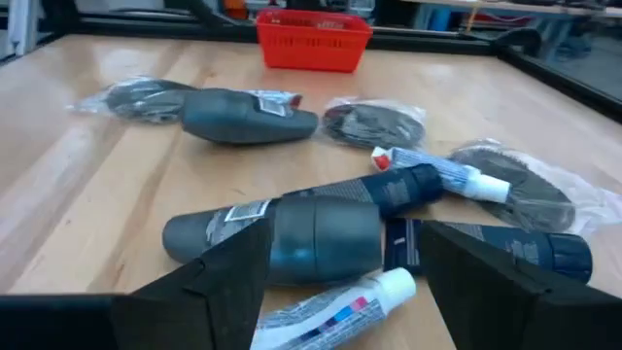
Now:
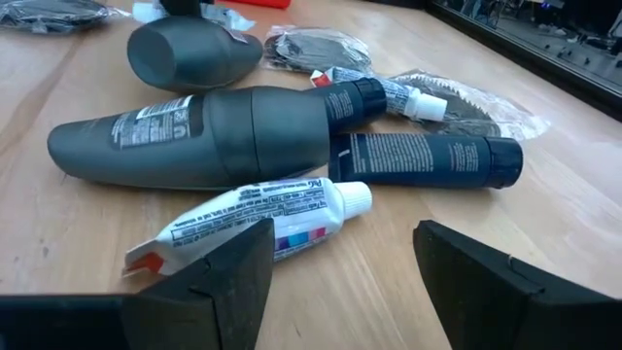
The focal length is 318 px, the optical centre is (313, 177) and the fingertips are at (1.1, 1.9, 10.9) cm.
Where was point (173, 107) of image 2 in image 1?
[253, 213]
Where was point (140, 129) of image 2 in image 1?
[227, 232]
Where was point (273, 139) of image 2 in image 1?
[331, 247]
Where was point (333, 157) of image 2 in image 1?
[389, 246]
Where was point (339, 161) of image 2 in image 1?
[394, 250]
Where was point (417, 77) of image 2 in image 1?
[480, 148]
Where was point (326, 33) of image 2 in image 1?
[384, 104]
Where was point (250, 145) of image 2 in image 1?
[311, 250]
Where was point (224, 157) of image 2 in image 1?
[288, 259]
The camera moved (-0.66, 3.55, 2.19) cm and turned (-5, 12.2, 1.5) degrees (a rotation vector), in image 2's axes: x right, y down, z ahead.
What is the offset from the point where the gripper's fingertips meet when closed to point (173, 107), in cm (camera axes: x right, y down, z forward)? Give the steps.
In image 1: (253, 213)
Lens distortion: small
Without the rotation = (253, 213) rotated by (5, -12.2, -1.5) degrees = (180, 189)
Parallax in y = 189 - 107 = 82 px
Pixels from centre = 189 - 177 = 12 px
Depth = (focal length · move down - pixels from centre · move ahead) / parallax = (318 · 3.55 - 12 · 2.19) / 82 = (1128.9 - 26.28) / 82 = 1102.62 / 82 = 13.4 cm
Right of the camera = (x - centre x) · depth / focal length = (173 - 313) · 13.4 / 318 = -5.9 cm
Down from the camera = (y - centre y) · depth / focal length = (107 - 177) · 13.4 / 318 = -2.9 cm
Offset = (right, down, depth) - fingertips = (-5.9, -2.9, 13.4) - (1.1, 1.9, 10.9) = (-7.0, -4.8, 2.5) cm
Would the fingertips close on that exact spot? no
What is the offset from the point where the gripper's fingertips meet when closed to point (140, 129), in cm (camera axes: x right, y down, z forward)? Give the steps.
In image 1: (227, 232)
Lens distortion: small
Without the rotation = (227, 232) rotated by (5, -12.2, -1.5) degrees = (151, 210)
Parallax in y = 210 - 129 = 81 px
Pixels from centre = 210 - 177 = 33 px
Depth = (focal length · move down - pixels from centre · move ahead) / parallax = (318 · 3.55 - 33 · 2.19) / 81 = (1128.9 - 72.27) / 81 = 1056.63 / 81 = 13.0 cm
Right of the camera = (x - centre x) · depth / focal length = (140 - 313) · 13.0 / 318 = -7.1 cm
Down from the camera = (y - centre y) · depth / focal length = (129 - 177) · 13.0 / 318 = -2.0 cm
Offset = (right, down, depth) - fingertips = (-7.1, -2.0, 13.0) - (1.1, 1.9, 10.9) = (-8.2, -3.9, 2.1) cm
Would the fingertips close on that exact spot? no
